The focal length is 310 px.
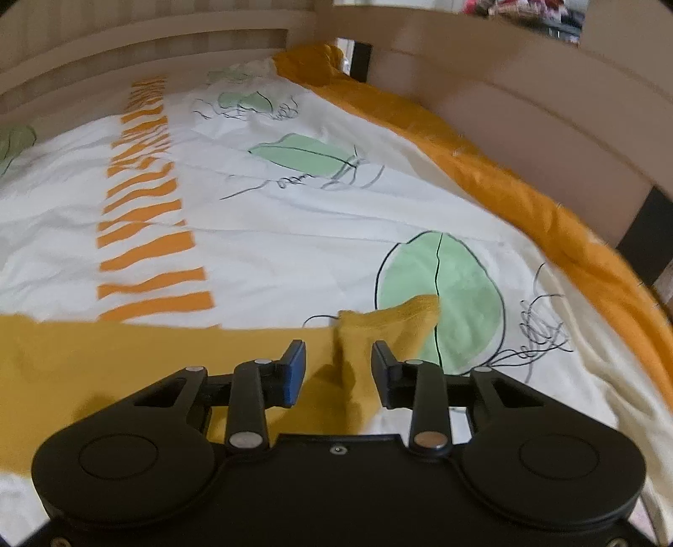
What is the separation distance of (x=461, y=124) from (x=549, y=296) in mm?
371

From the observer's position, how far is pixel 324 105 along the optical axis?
0.46 meters

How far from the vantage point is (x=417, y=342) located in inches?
8.05

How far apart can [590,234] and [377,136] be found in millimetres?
289

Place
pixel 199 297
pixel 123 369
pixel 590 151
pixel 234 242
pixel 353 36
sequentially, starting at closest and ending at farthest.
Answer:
pixel 123 369 < pixel 199 297 < pixel 234 242 < pixel 590 151 < pixel 353 36

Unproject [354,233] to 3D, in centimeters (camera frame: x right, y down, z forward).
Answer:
(1.3, -3.8, 27.4)

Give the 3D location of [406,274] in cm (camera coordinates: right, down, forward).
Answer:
(5.4, -0.2, 25.2)

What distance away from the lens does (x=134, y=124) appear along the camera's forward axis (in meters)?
0.44

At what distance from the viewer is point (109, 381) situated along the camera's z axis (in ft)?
0.51

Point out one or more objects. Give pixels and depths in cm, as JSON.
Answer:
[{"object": "white bedsheet", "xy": [295, 236], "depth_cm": 26.3}, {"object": "sleeve cuff", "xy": [391, 328], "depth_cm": 21.1}]

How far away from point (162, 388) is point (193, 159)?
329 mm

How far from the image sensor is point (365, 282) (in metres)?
0.25

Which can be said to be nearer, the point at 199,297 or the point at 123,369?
the point at 123,369

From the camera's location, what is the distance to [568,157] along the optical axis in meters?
0.32

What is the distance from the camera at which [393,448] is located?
0.06 metres

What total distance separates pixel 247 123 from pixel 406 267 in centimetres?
34.5

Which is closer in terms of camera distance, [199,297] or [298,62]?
[199,297]

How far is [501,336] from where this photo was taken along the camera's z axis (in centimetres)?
21.6
